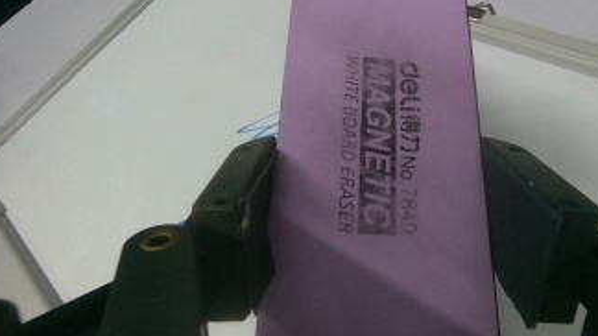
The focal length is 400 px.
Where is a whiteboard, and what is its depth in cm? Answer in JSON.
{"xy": [98, 172], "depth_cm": 24.4}
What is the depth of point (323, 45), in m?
0.10
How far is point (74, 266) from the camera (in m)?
0.21
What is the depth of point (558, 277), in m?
0.07
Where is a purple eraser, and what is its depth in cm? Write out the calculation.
Location: (381, 301)
Opposite edges: (277, 168), (480, 168)
Size in the image = 480 − 277 = 203 px
Actual size ≈ 4.5 cm
Distance from the camera = focal length × actual size ÷ size in the image = 400 × 4.5 ÷ 203 = 8.9 cm
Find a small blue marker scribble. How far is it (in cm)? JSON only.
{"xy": [261, 124], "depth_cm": 22.3}
